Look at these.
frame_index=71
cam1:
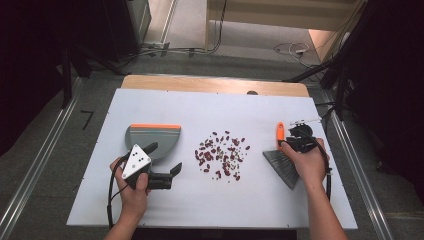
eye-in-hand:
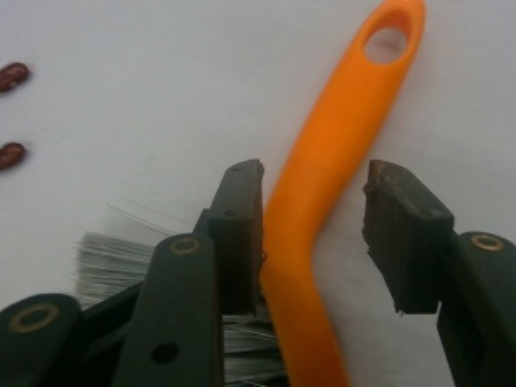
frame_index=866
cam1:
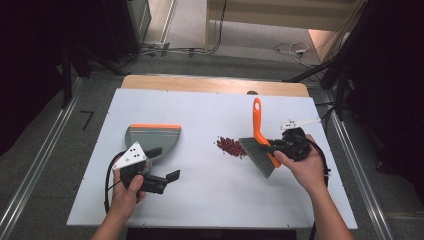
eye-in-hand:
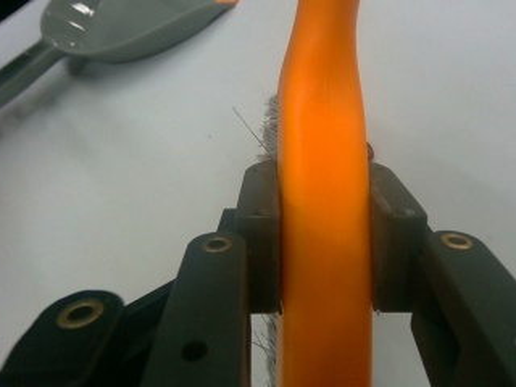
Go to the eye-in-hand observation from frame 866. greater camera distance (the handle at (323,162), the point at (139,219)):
point at (139,219)
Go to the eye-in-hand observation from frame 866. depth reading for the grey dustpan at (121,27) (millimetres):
369
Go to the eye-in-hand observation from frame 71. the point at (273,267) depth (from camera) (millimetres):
107
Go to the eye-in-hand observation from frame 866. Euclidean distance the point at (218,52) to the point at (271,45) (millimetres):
49
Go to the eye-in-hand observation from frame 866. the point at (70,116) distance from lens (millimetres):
333
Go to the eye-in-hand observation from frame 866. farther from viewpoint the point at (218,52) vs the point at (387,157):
point at (218,52)
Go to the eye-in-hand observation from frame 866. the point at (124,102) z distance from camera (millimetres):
318
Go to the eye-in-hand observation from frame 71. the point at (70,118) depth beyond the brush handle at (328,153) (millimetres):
30
